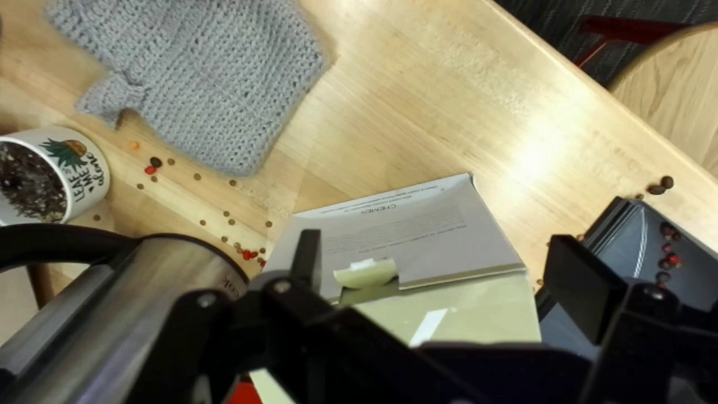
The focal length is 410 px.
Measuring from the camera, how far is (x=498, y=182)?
1.123 feet

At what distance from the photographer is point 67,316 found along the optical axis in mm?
285

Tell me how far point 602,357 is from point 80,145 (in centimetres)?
38.4

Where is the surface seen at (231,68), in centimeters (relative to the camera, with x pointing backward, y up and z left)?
(-29.1, 9.4, 9.1)

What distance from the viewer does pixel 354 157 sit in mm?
343

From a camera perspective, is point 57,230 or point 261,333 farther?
point 57,230

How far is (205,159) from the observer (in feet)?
1.066

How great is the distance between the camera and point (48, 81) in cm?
33.8

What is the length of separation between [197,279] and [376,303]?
215mm

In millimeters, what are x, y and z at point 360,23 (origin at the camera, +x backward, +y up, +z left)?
(-304, 132, -1)

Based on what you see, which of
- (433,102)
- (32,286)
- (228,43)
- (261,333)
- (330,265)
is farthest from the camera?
(32,286)

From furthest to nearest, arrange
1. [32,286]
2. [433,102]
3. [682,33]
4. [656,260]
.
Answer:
[682,33]
[32,286]
[656,260]
[433,102]

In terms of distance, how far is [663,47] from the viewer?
1.970 ft

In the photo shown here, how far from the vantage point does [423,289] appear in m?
0.197

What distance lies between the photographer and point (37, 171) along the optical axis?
330 mm

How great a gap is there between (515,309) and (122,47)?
12.36 inches

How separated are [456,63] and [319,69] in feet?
0.344

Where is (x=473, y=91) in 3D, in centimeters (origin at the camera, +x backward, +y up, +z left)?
(-31.7, 8.5, -8.7)

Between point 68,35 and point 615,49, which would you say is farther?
point 615,49

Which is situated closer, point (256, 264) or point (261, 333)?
point (261, 333)

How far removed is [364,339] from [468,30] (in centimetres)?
27.6

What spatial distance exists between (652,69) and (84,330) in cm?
75.8

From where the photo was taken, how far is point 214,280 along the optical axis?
366 millimetres
